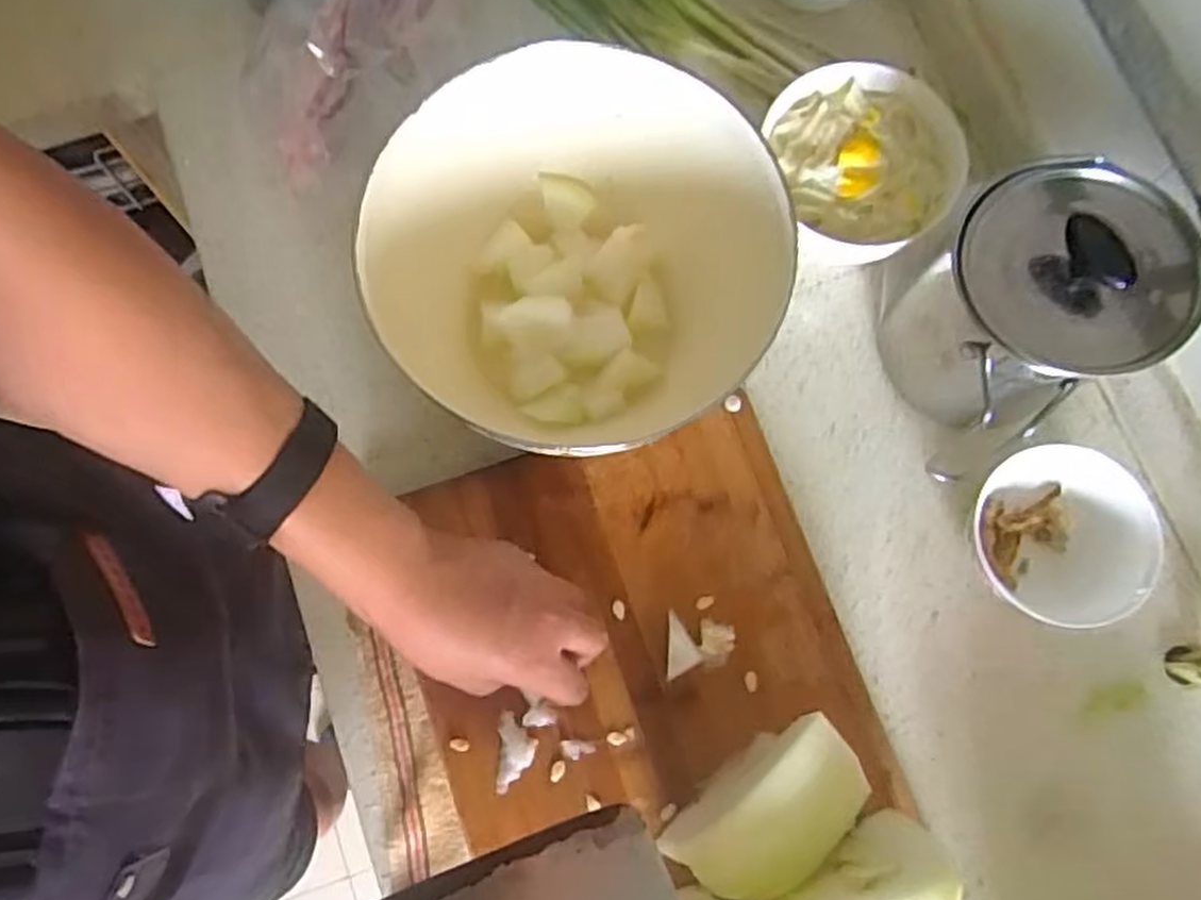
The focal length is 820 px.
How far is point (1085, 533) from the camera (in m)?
0.495
